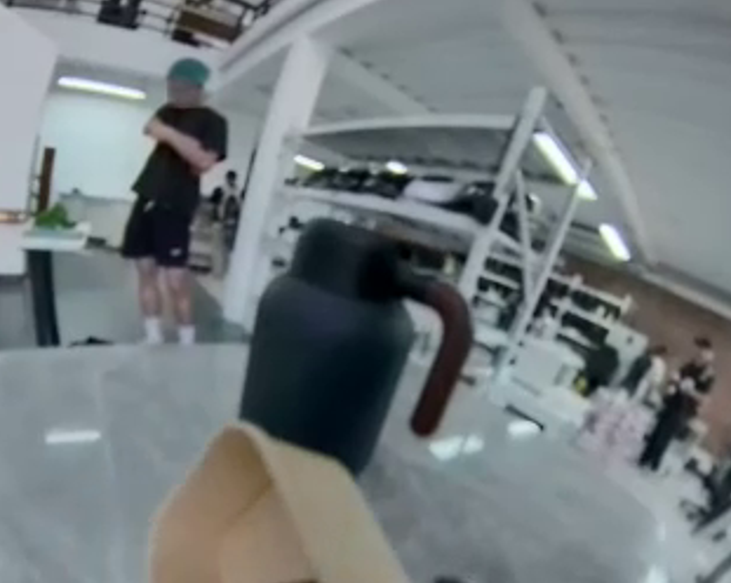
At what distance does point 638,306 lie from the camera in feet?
15.348

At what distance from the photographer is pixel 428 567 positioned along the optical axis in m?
0.209

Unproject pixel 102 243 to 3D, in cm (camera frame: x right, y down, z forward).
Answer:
(-363.5, -89.2, 452.2)

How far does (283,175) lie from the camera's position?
2.759 m

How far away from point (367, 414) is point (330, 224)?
0.470 feet

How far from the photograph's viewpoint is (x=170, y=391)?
0.368 metres

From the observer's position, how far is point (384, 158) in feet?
8.424

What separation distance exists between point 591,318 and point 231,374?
5940 mm

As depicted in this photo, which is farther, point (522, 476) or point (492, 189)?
point (492, 189)

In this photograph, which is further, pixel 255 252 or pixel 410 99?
pixel 410 99

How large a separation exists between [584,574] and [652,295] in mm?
5923

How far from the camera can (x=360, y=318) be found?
242 millimetres

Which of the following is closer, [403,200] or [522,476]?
[522,476]

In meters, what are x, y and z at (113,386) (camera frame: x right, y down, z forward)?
(-0.282, 0.088, 0.339)

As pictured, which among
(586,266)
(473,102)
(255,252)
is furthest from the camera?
(586,266)

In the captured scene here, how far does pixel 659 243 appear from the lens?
165.82 inches

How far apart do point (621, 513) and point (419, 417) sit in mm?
436

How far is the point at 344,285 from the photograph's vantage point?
0.814 feet

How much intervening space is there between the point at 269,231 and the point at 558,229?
6.615 ft

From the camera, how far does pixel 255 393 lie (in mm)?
259

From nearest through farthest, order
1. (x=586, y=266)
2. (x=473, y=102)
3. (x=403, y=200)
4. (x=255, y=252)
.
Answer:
1. (x=403, y=200)
2. (x=255, y=252)
3. (x=473, y=102)
4. (x=586, y=266)

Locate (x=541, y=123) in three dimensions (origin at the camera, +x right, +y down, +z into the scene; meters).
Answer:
(0.648, -0.675, 1.301)

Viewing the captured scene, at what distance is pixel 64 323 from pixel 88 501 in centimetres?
280.0
